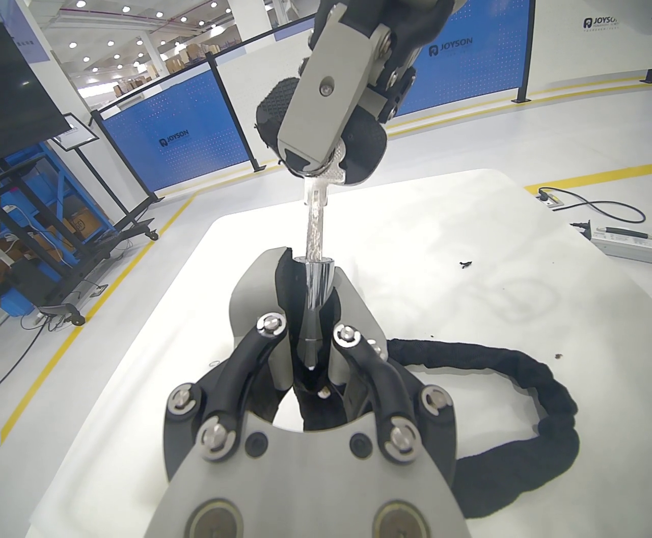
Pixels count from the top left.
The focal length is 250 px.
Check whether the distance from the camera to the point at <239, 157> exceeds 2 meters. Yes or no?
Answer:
yes
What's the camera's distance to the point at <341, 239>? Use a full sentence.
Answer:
The camera is separated from the point at <341, 239> by 39.1 centimeters.
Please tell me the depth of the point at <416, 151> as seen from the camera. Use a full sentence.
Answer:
The estimated depth of the point at <416, 151> from the camera is 206.4 centimeters.
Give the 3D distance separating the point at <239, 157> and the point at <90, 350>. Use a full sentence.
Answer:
The segment joining the point at <239, 157> and the point at <90, 350> has a length of 235.1 centimeters.
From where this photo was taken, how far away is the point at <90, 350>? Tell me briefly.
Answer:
The point at <90, 350> sits 132.1 centimeters from the camera.
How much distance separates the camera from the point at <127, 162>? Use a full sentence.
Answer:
Measured from the camera, the point at <127, 162> is 287.7 centimeters away.
